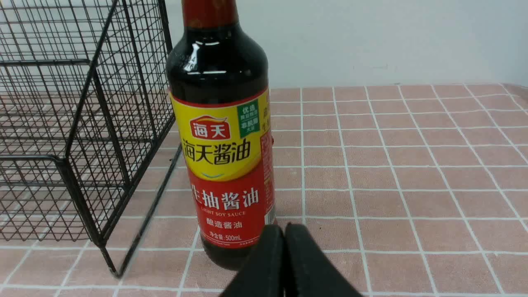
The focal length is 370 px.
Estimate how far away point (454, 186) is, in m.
0.36
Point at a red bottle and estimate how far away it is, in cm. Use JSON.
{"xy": [217, 62], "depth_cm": 18.4}
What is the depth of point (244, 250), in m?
0.26
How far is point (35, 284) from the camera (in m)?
0.29
